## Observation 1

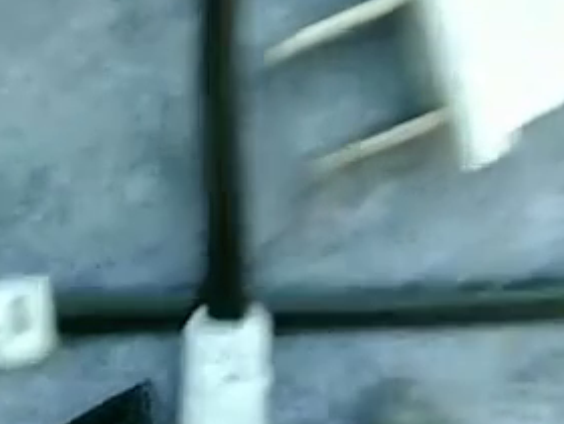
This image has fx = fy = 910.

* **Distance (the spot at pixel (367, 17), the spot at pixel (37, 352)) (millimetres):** 51
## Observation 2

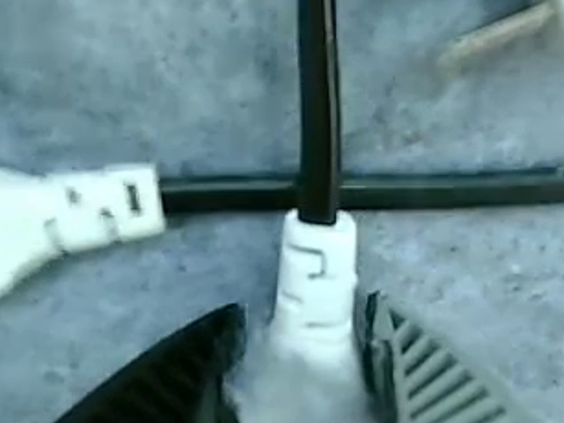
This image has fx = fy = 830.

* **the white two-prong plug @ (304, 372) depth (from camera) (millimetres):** 116
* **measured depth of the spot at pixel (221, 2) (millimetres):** 104
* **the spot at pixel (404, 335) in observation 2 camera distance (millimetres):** 116
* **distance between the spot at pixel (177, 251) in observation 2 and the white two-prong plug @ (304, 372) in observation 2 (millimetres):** 26
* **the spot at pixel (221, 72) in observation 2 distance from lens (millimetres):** 108
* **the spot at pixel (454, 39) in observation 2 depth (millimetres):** 106
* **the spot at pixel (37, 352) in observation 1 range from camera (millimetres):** 101
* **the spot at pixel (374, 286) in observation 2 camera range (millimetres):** 124
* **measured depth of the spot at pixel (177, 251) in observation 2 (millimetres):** 122
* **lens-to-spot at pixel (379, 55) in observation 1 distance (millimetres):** 94
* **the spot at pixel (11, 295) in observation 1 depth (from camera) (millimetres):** 98
